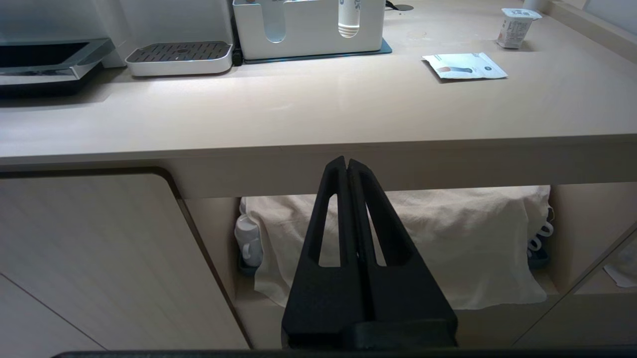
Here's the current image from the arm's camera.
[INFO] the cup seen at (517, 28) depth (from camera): 628 millimetres
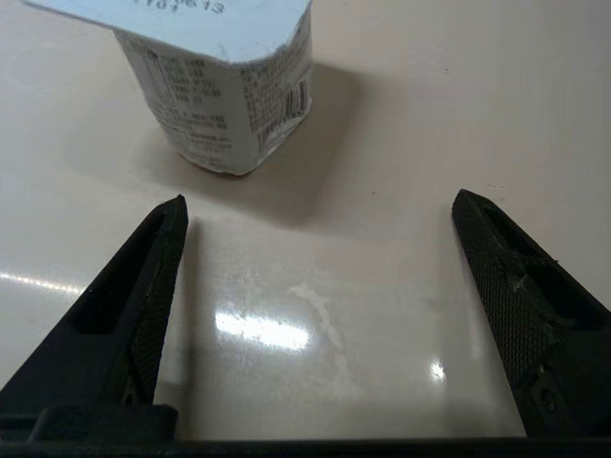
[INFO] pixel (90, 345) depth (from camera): 70 millimetres
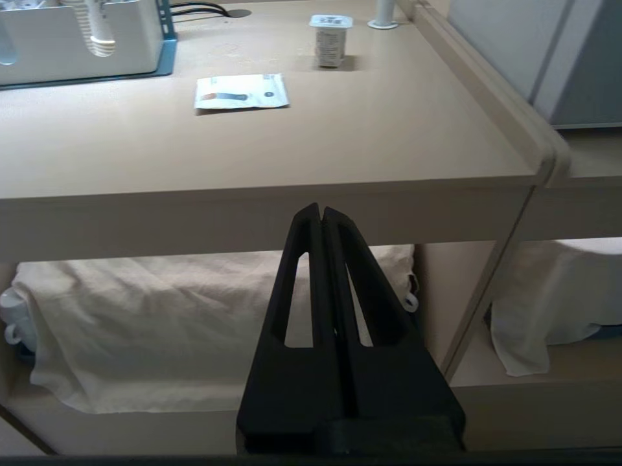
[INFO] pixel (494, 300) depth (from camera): 872 millimetres
